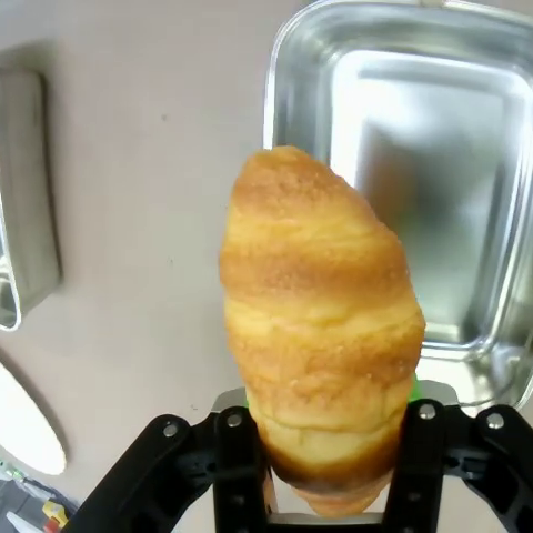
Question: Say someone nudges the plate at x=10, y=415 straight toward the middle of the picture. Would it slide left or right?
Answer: right

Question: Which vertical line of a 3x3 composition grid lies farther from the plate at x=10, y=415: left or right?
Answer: right

